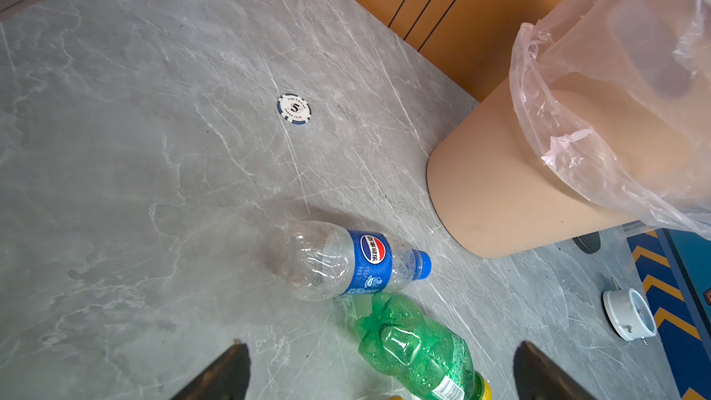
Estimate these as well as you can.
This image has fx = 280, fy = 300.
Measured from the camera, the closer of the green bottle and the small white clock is the green bottle.
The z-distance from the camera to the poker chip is 12.9 inches.
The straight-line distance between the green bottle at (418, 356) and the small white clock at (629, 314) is 20.1 inches.
